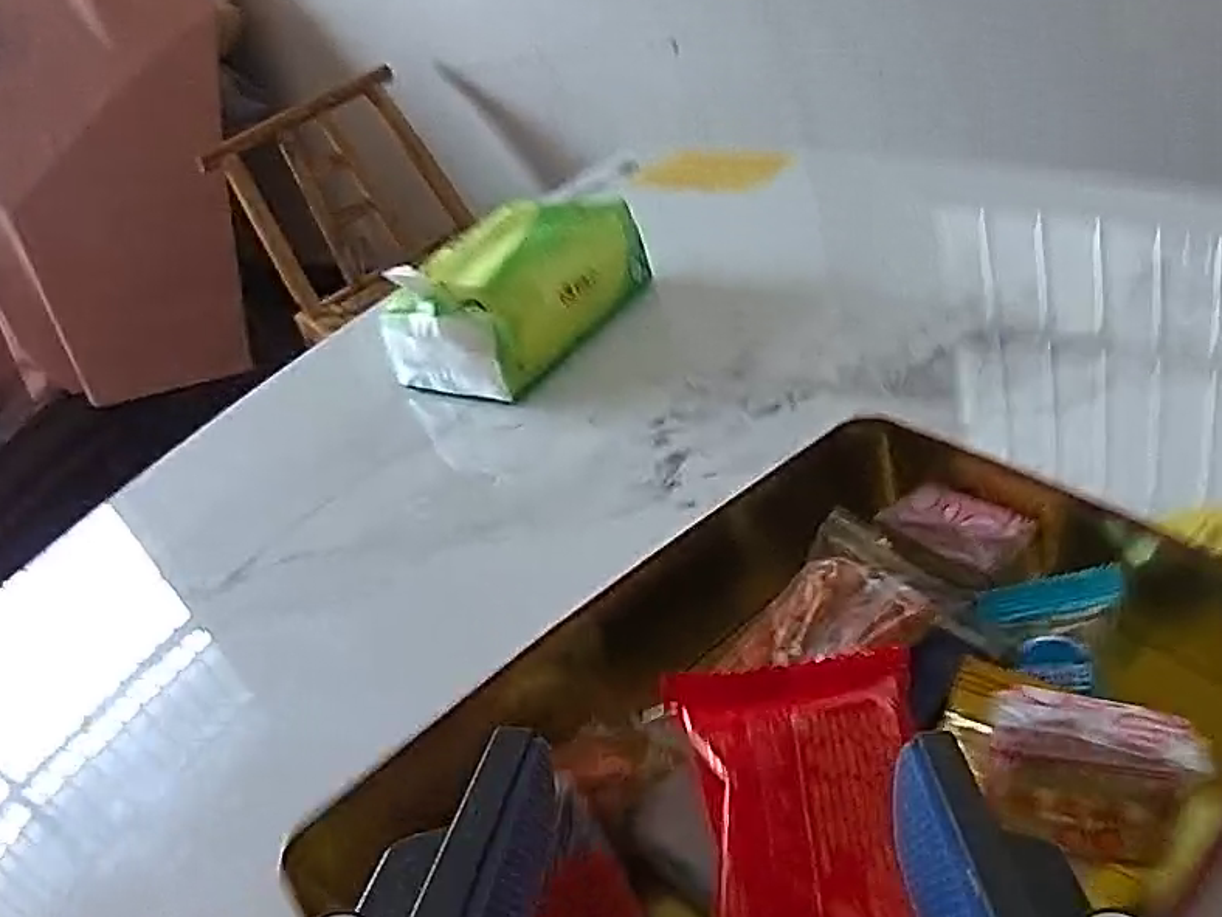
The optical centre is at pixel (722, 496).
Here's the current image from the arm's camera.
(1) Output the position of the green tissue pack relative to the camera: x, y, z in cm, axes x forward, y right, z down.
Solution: (47.9, -11.0, -10.9)
